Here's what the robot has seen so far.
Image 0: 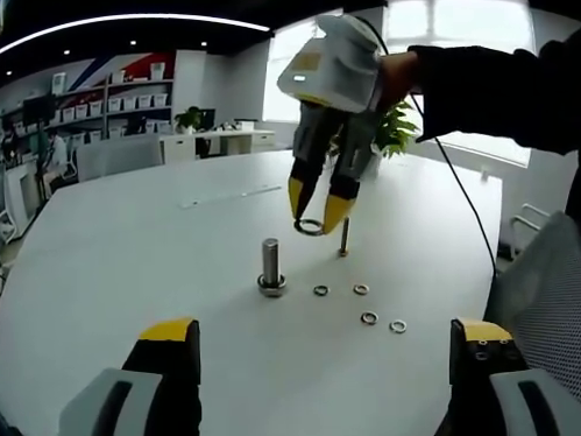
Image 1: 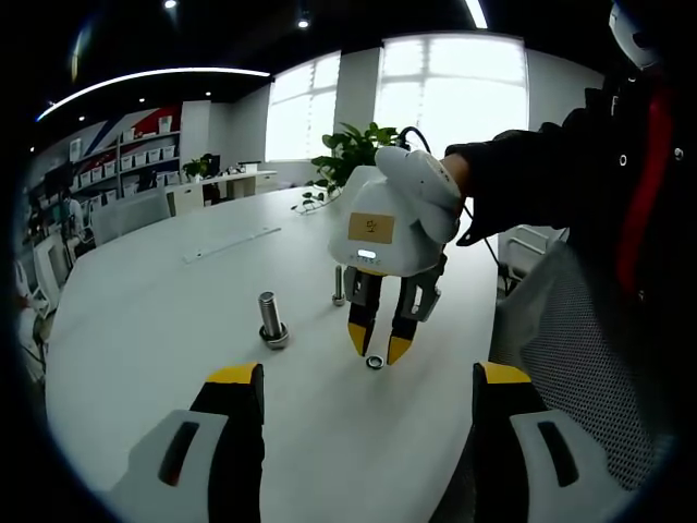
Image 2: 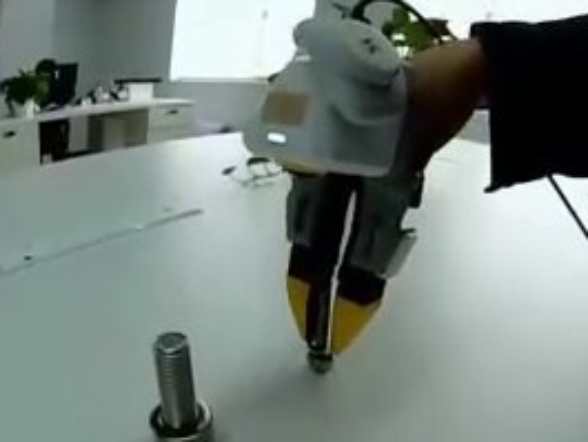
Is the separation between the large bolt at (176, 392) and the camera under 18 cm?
no
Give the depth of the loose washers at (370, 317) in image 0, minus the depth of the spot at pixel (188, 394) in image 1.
8.7 cm
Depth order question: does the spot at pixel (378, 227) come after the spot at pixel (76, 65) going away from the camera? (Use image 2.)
no
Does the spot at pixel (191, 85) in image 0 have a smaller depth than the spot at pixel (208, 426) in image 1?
no
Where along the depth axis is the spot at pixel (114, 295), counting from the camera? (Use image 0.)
24.8 cm
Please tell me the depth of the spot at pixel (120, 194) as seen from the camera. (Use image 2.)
74.4 cm
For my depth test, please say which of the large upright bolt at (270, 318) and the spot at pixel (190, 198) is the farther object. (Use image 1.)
the spot at pixel (190, 198)
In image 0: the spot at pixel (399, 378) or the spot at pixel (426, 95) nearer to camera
the spot at pixel (399, 378)
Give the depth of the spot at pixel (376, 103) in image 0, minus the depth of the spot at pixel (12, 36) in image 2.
-430.3 cm
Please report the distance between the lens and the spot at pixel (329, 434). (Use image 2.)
25.3 cm
